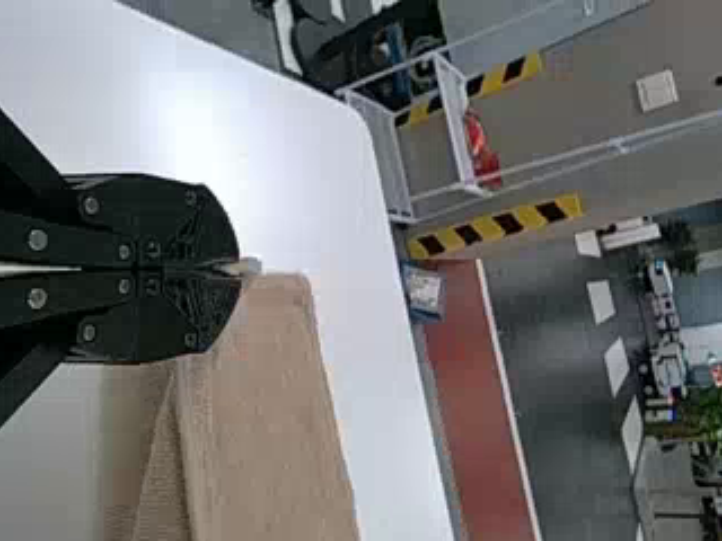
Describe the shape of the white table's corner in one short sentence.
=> The table's corner is rounded.
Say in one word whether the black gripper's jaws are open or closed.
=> Closed
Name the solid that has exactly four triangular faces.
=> A tetrahedron
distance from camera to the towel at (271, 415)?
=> Maybe 0.369 m.
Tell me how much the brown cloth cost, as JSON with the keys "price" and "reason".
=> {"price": null, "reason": "The photo doesn't show what the cloth cost."}
